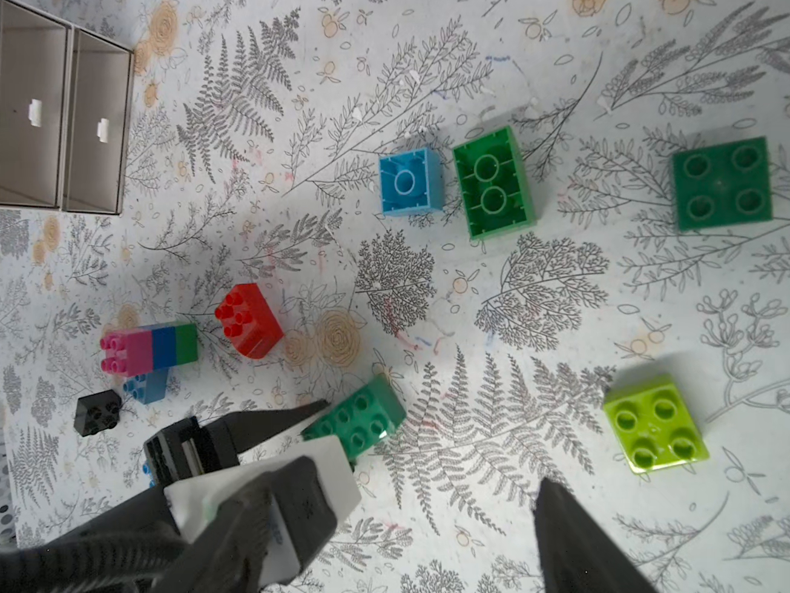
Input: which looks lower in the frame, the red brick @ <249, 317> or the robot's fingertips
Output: The robot's fingertips are lower in the frame.
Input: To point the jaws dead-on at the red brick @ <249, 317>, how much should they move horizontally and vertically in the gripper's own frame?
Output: Move the gripper 11.4 centimeters left and 7.5 centimeters down.
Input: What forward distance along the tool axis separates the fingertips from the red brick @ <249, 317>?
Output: About 19.2 centimeters, forward only.
